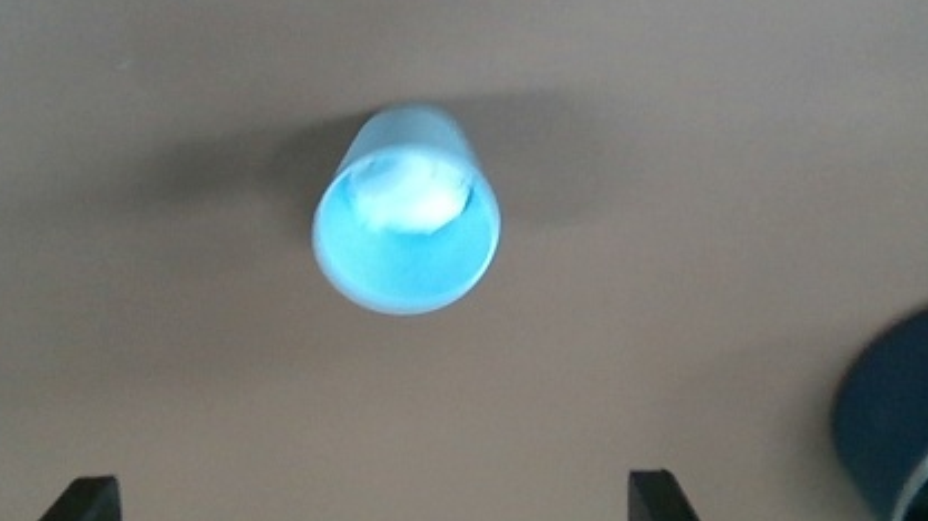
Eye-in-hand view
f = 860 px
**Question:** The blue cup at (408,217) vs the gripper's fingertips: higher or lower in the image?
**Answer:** higher

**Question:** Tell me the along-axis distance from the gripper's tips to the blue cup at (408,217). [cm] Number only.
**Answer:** 25.9

